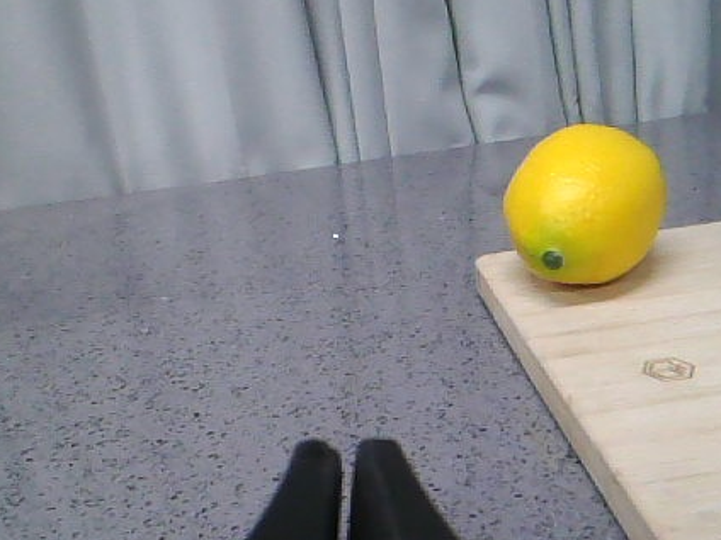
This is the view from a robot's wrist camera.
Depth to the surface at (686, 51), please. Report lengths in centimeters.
72.4 centimeters.

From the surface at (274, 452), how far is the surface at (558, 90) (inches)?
roughly 20.2 inches

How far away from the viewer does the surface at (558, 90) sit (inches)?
28.7 inches, roughly.

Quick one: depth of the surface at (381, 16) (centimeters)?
It's roughly 68.6 centimeters from the lens.

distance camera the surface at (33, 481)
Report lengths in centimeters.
Looks like 31.9 centimeters.

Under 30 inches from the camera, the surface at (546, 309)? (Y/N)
Y

